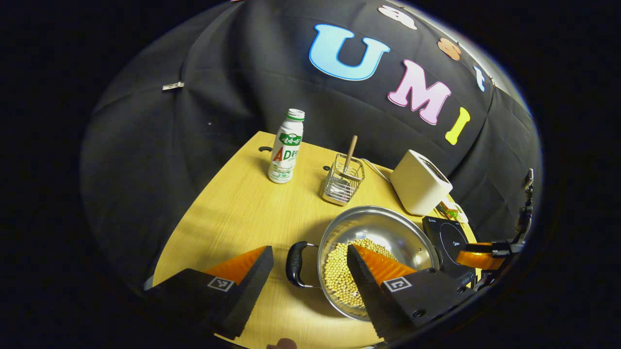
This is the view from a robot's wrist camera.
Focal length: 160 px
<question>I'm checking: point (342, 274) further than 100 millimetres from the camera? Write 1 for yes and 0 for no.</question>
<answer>1</answer>
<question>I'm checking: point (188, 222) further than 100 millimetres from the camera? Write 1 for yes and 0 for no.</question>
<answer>1</answer>
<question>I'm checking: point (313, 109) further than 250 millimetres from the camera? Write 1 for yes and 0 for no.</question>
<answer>1</answer>
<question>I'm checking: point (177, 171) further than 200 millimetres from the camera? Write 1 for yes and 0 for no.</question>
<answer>1</answer>
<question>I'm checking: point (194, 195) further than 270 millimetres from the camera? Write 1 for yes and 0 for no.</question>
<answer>1</answer>
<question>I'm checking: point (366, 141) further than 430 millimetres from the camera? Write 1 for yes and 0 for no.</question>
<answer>1</answer>
